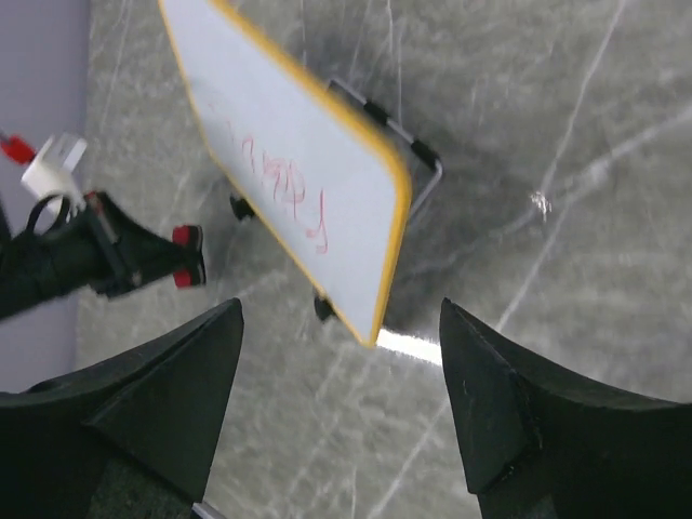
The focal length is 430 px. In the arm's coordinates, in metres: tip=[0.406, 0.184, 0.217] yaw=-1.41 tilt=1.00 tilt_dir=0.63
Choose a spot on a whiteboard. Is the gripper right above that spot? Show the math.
Whiteboard: at (293, 162)
Where the gripper would land: (510, 277)
Offset right in the picture ≈ -0.107 m
Offset up in the picture ≈ 0.078 m
Picture right, in the arm's axes = (cos(yaw), sin(yaw)) = (cos(-1.41), sin(-1.41)) = (0.160, -0.987)
Picture up, in the arm's axes = (-sin(yaw), cos(yaw)) = (0.987, 0.160)
Move = offset right × picture right + offset up × picture up = -0.107 × (0.160, -0.987) + 0.078 × (0.987, 0.160) = (0.060, 0.118) m
Goal = tip + move = (0.406, 0.184) + (0.060, 0.118) = (0.466, 0.302) m
Length of the move = √(0.060² + 0.118²) = 0.132 m
Lined up (within 0.02 m)? 0.132 ≥ 0.02, so no
